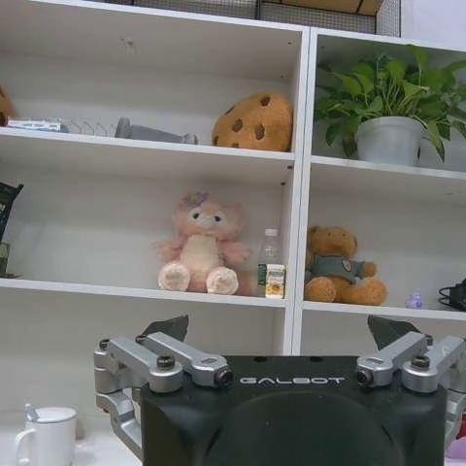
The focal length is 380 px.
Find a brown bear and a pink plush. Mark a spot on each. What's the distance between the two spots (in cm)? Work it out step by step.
Brown bear: at (333, 272), depth ≈ 99.0 cm
Pink plush: at (201, 256), depth ≈ 94.8 cm
Gap in the image plane ≈ 34.0 cm
Depth gap = 99.0 - 94.8 = 4.2 cm
Distance = sqrt(gap in the image plane^2 + depth gap^2) = sqrt(34.0^2 + 4.2^2) = 34.3 cm
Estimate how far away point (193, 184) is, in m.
1.117
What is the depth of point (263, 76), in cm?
115.5
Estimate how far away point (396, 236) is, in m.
1.159
